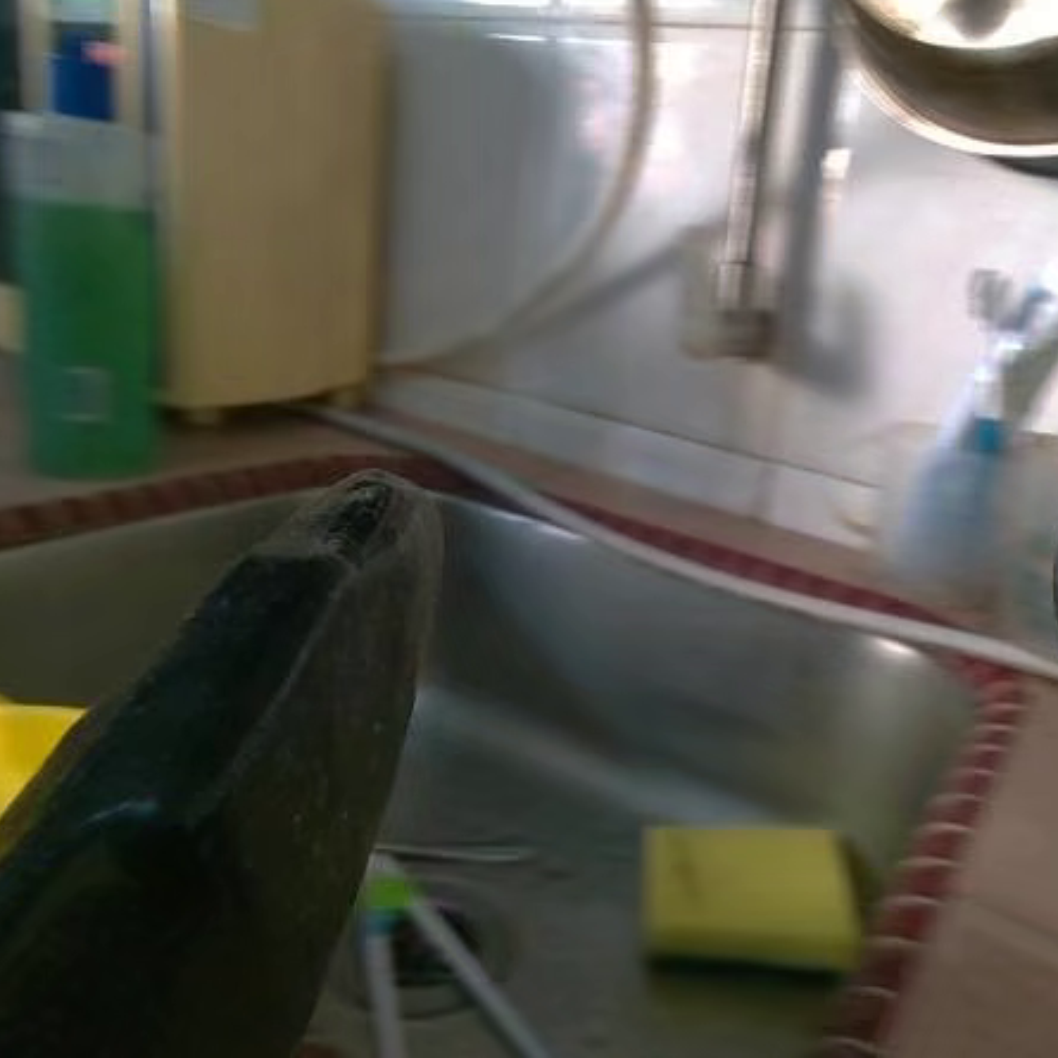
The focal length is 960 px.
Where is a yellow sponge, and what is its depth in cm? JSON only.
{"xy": [731, 892], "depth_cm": 44.5}
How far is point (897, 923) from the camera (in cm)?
25.2
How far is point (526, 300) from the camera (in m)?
0.65
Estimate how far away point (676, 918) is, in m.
0.43
